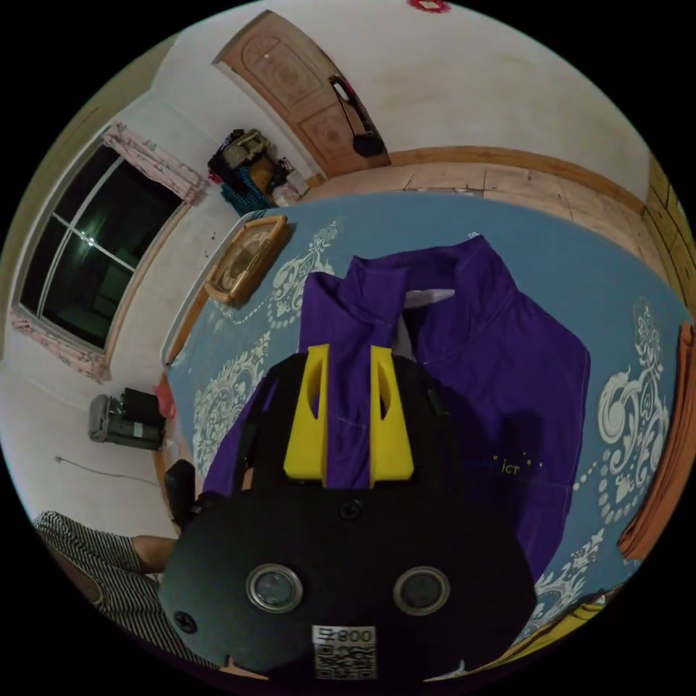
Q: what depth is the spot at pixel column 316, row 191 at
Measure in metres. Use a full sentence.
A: The spot at pixel column 316, row 191 is at a depth of 1.887 metres.
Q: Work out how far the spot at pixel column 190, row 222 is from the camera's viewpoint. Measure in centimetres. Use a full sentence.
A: The estimated depth of the spot at pixel column 190, row 222 from the camera is 173.1 centimetres.
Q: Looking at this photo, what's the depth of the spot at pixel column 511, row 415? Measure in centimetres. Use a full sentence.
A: The spot at pixel column 511, row 415 has a depth from the camera of 18.1 centimetres.
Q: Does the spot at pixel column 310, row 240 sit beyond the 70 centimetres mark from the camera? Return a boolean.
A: false
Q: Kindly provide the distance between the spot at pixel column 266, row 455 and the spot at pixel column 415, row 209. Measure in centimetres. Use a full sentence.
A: The spot at pixel column 266, row 455 and the spot at pixel column 415, row 209 sit about 48.9 centimetres from each other.
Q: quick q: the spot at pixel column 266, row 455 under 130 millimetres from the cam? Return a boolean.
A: true
